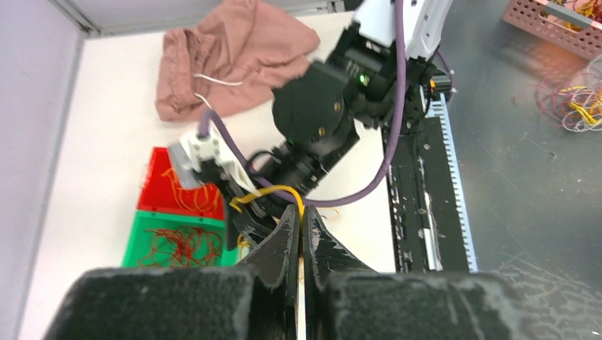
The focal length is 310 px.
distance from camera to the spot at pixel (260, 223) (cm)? 26.7cm.
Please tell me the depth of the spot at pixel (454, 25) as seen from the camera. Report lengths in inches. 26.2in.
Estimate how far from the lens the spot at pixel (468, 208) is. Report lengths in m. 0.548m.
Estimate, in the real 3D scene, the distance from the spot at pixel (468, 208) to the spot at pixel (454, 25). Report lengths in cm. 40.6cm.
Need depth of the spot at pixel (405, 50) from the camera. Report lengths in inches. 11.0in.
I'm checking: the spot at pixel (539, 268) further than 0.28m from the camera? Yes.
